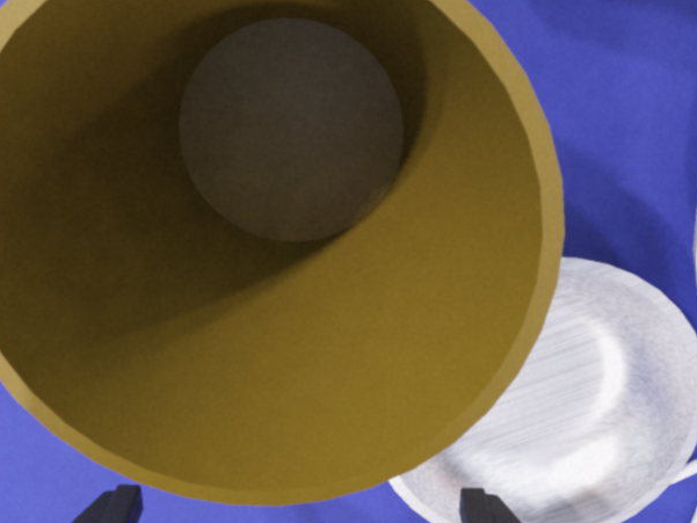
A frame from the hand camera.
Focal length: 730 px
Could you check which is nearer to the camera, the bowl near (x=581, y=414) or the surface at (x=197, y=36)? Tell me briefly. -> The surface at (x=197, y=36), it seems.
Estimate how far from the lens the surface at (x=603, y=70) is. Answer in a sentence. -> It's about 17.7 cm away.
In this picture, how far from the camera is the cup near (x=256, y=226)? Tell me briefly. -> About 18.7 cm.
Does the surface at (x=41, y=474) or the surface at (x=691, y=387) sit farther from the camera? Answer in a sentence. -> That would be the surface at (x=41, y=474).
